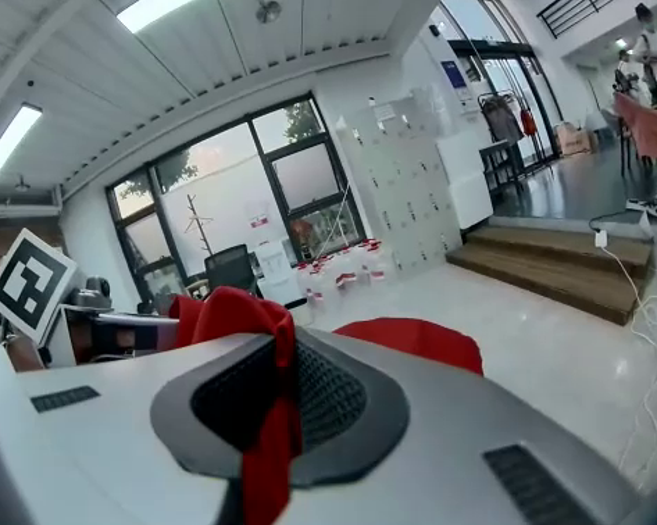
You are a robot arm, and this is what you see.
Query: The spot at (431, 306) or the spot at (275, 150): which one is farther away from the camera?
Result: The spot at (275, 150) lies farther out.
Query: Please determine how far apart the spot at (314, 289) and the spot at (352, 52) are. (in meters)
Result: It comes to 2.92 metres.
Query: Is the spot at (239, 88) set back farther from the camera than the spot at (154, 272)? (Y/N)
Result: N
Query: How far away from the viewer does the spot at (352, 52) sit in meters?
Result: 1.88 metres or so.
Query: What's the z-distance of the spot at (363, 74) from the camera in meters?
Result: That's 2.07 metres.
Query: Give me the direct distance from the spot at (363, 74) to the spot at (239, 88). (in meters)
Result: Roughly 1.59 metres.
Query: camera to the spot at (314, 289) distance pls
(in meters)
Result: Its depth is about 2.13 metres.
Query: Estimate the real-world distance between the spot at (154, 272) and the spot at (431, 306). (in meters)
Result: About 3.52 metres, straight-line.
